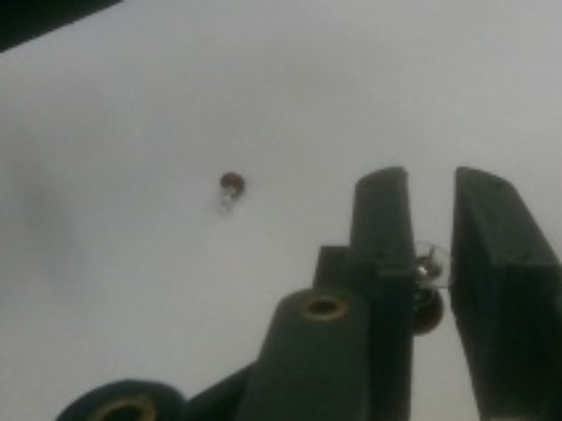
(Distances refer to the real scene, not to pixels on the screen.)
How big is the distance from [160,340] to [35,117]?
0.185m

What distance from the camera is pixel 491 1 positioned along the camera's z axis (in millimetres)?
325

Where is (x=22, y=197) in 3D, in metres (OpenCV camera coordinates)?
(-0.128, -0.008, 0.317)

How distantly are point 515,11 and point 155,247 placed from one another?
0.773 feet

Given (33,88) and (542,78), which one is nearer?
(542,78)

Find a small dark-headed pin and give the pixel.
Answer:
[428,287]

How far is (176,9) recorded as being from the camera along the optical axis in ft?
1.322

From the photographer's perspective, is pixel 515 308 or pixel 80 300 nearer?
pixel 515 308

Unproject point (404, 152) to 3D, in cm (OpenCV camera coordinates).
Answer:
(5.9, -2.8, 26.7)

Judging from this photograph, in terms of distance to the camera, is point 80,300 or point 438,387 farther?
point 80,300

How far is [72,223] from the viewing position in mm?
295

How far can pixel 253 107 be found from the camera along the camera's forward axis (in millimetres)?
317

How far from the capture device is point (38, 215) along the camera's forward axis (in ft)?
1.001

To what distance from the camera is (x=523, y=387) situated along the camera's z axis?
0.246ft

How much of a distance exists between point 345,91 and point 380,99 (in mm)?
21

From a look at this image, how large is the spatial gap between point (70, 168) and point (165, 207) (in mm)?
70

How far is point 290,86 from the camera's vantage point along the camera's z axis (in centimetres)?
32.1

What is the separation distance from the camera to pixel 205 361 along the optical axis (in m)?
0.228
